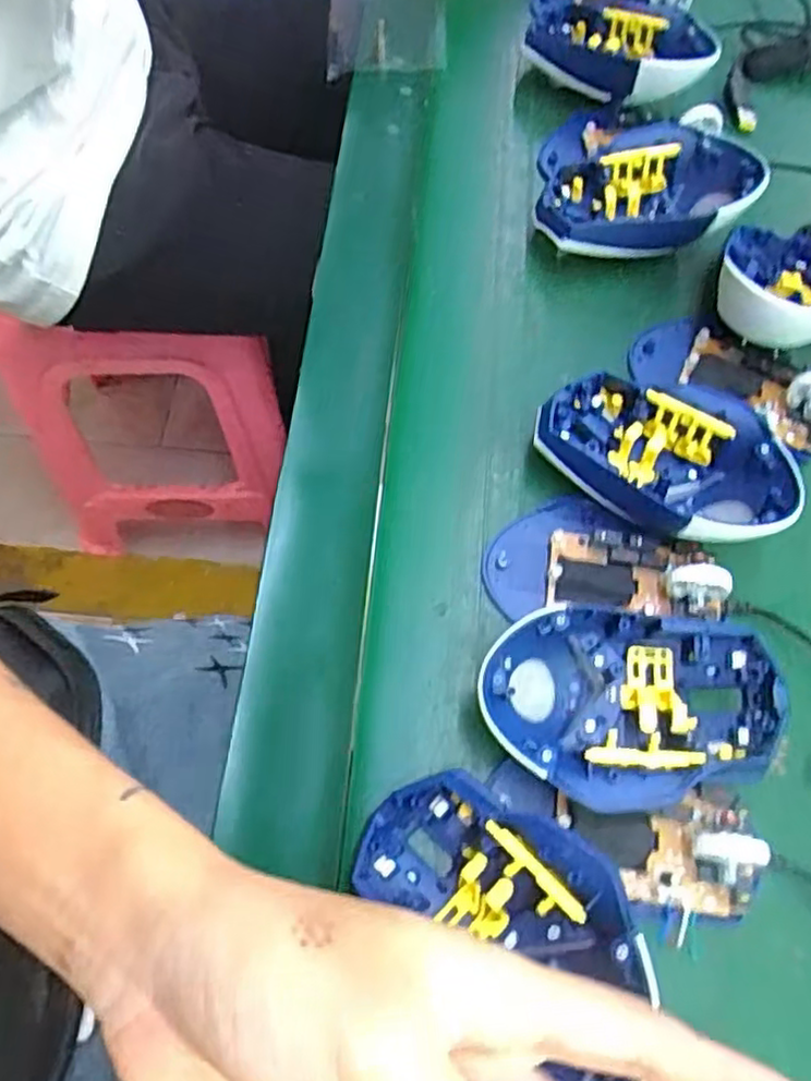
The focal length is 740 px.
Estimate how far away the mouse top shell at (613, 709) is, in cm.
30.3
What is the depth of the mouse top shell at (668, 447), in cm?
35.1
